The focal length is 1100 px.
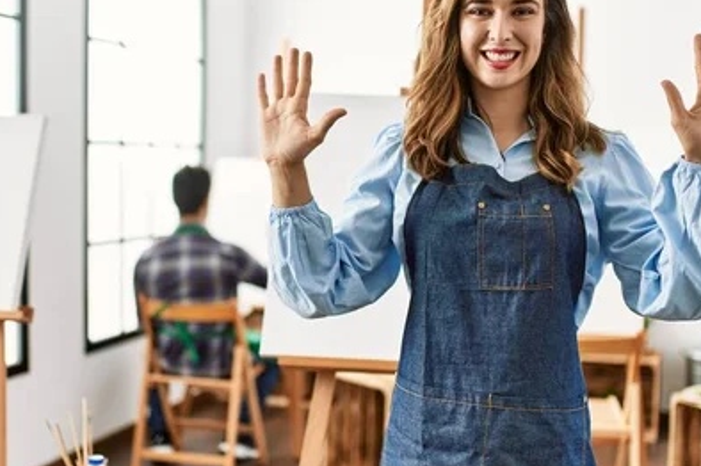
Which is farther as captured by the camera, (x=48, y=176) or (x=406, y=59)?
(x=406, y=59)

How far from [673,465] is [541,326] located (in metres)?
2.64

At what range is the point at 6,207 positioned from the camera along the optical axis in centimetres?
286

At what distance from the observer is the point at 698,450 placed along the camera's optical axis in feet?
13.1

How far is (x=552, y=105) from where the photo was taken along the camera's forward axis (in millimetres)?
1658

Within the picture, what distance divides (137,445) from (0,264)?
1716 mm

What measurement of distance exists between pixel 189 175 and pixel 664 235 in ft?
10.4

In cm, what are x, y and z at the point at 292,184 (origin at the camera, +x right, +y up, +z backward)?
(-8, 7, -161)

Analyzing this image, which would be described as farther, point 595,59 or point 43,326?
point 595,59

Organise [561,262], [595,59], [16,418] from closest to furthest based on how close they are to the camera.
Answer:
[561,262]
[16,418]
[595,59]

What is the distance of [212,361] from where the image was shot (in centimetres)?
448

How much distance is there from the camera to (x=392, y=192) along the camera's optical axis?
1726 millimetres

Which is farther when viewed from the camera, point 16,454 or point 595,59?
point 595,59

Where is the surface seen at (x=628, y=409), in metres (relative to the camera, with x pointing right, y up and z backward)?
(0.96, -0.61, -3.78)

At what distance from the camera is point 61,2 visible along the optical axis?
175 inches

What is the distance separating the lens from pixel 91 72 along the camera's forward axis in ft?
15.7

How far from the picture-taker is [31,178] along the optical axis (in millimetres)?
2870

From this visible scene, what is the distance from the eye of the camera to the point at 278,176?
161 cm

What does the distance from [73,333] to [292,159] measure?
320 cm

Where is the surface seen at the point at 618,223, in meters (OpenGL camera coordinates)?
(0.40, 0.01, -1.65)

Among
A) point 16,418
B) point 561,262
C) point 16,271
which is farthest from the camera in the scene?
point 16,418

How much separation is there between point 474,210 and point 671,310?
0.31 m

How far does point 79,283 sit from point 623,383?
2537 millimetres
